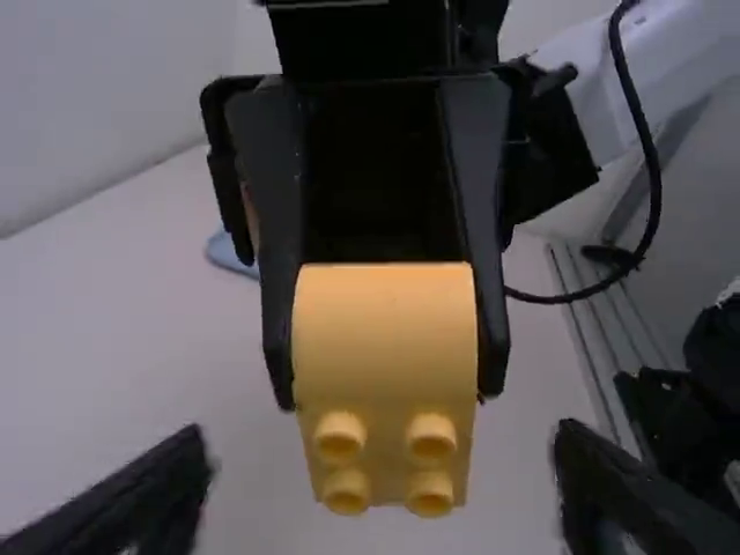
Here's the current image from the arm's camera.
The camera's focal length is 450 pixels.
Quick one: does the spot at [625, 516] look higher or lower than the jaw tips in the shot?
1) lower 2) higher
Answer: 1
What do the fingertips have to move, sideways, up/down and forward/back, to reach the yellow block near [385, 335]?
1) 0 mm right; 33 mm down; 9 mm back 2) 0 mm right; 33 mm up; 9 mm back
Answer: 2
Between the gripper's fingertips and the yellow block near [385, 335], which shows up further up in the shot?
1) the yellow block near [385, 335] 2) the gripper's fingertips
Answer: 1
